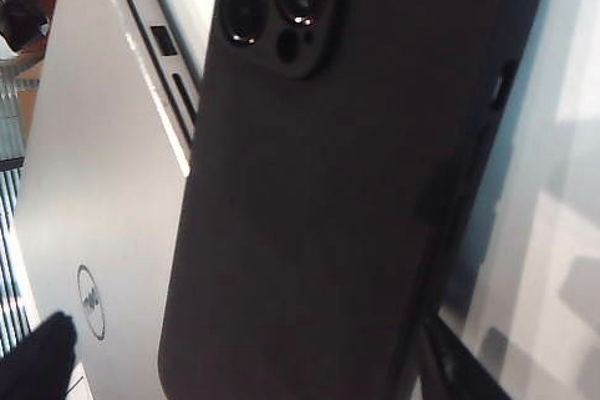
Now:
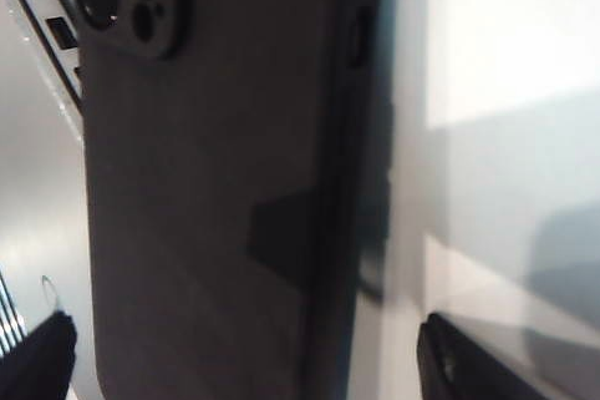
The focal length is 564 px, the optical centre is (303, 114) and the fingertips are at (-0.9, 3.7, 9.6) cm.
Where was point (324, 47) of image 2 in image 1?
[472, 90]
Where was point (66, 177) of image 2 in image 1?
[144, 171]
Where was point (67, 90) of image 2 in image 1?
[165, 92]
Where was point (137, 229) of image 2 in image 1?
[235, 225]
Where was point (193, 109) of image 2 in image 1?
[323, 125]
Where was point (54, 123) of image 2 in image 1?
[145, 121]
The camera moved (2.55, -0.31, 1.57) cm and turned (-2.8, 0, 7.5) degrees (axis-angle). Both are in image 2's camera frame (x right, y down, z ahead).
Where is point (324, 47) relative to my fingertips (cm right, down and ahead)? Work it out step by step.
Same point in image 1: (472, 90)
Lens distortion: small
Without the rotation = (472, 90) rotated by (2.8, 0, -7.5) degrees = (466, 40)
Disparity in x = 466 - 324 = 142 px
Pixels from centre = 466 - 303 = 163 px
Depth = (focal length × move right - pixels from centre × move ahead) / disparity = (564 × 2.55 - 163 × 1.57) / 142 = (1438.2 - 255.91) / 142 = 1182.29 / 142 = 8.3 cm
Right of the camera = (x - centre x) × depth / focal length = (324 - 303) × 8.3 / 564 = 0.3 cm
Down from the camera = (y - centre y) × depth / focal length = (47 - 114) × 8.3 / 564 = -1.0 cm
From the fingertips = (right, down, depth) - fingertips = (0.3, -1.0, 8.3) - (-0.9, 3.7, 9.6) = (1.2, -4.7, -1.3) cm
Between the fingers? no
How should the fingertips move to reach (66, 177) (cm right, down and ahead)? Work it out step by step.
Same point in image 1: (144, 171)
Lens distortion: small
Without the rotation = (144, 171) rotated by (2.8, 0, -7.5) degrees = (152, 163)
Disparity in x = 152 - 66 = 86 px
Pixels from centre = 152 - 303 = -151 px
Depth = (focal length × move right - pixels from centre × move ahead) / disparity = (564 × 2.55 - (-151) × 1.57) / 86 = (1438.2 - (-237.07)) / 86 = 1675.27 / 86 = 19.5 cm
Right of the camera = (x - centre x) × depth / focal length = (66 - 303) × 19.5 / 564 = -8.2 cm
Down from the camera = (y - centre y) × depth / focal length = (177 - 114) × 19.5 / 564 = 2.2 cm
From the fingertips = (right, down, depth) - fingertips = (-8.2, 2.2, 19.5) - (-0.9, 3.7, 9.6) = (-7.3, -1.5, 9.9) cm
Between the fingers? no
